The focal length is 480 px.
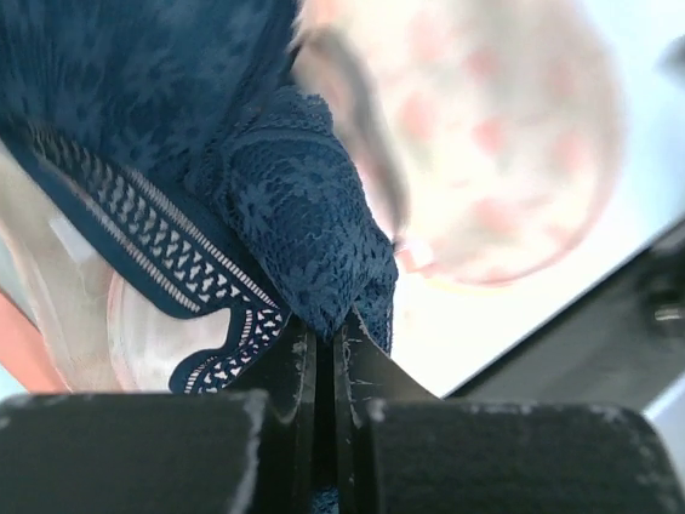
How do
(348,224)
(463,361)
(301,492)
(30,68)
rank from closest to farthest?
(301,492) < (348,224) < (30,68) < (463,361)

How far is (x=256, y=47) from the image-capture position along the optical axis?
206 millimetres

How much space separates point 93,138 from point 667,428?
466mm

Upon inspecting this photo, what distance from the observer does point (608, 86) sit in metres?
0.337

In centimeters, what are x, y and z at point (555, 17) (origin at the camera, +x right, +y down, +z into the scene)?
(13.4, -15.1, 30.2)

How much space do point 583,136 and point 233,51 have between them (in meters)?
0.248

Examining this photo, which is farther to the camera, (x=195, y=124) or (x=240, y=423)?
(x=195, y=124)

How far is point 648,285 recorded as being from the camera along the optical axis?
37.2cm

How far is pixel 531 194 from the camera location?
308 millimetres

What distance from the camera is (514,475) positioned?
1.31 inches

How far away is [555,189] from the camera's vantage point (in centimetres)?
31.5

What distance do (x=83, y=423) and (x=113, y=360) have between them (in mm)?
210

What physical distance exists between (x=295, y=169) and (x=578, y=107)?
0.891 feet

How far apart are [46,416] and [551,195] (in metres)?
0.322

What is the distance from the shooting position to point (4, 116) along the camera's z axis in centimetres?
18.6

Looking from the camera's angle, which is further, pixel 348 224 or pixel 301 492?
pixel 348 224

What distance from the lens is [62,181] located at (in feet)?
0.630

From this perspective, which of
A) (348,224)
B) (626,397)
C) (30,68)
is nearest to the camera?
(348,224)

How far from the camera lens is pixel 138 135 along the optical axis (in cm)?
18.8

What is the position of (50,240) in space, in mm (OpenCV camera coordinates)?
(-128, -7, 204)

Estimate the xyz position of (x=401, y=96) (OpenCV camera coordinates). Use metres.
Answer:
(0.031, -0.088, 0.262)

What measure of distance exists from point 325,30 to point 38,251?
6.63 inches

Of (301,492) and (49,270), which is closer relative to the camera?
(301,492)
